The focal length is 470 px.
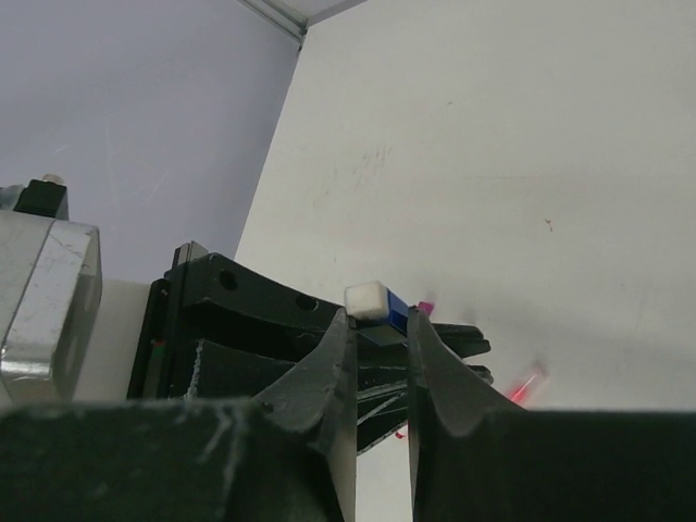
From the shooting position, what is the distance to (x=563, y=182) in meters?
0.334

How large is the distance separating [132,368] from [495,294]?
0.268 metres

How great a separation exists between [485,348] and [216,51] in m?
0.697

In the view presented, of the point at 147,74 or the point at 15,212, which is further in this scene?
the point at 147,74

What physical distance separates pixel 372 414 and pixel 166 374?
82 mm

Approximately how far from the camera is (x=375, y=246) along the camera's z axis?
474mm

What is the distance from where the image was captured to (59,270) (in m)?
0.118

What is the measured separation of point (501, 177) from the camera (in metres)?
0.379

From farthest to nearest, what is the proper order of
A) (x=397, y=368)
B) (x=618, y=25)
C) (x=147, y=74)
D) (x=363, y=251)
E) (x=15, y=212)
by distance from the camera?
(x=147, y=74), (x=363, y=251), (x=618, y=25), (x=397, y=368), (x=15, y=212)

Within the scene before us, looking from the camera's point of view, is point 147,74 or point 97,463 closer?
point 97,463

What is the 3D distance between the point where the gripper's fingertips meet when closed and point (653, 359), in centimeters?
20.4

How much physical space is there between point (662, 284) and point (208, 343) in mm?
260

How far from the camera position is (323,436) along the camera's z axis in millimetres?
57

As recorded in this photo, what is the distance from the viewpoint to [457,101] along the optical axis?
44.1cm

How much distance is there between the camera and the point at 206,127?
0.749 m

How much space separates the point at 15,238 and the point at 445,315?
315mm

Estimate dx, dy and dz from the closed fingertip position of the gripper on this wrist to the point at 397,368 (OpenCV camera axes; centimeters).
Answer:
(0.8, 2.3, 3.3)

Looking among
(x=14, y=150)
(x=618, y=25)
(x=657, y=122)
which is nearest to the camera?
(x=657, y=122)

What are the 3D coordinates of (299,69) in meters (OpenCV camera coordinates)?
(-0.071, -0.291, 0.720)

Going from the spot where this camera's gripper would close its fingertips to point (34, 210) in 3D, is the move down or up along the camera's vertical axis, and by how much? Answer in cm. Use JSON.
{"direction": "up", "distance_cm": 3.2}

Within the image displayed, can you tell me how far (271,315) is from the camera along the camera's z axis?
0.175m

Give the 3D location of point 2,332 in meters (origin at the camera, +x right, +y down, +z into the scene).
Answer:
(-0.074, 0.015, 0.107)

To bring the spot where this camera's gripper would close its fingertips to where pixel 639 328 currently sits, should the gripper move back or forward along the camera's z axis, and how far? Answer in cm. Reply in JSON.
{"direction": "forward", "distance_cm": 12.1}

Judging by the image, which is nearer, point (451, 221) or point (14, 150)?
point (451, 221)

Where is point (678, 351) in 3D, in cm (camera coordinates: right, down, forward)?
(18.9, 5.2, 25.1)

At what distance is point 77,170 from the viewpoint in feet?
2.144
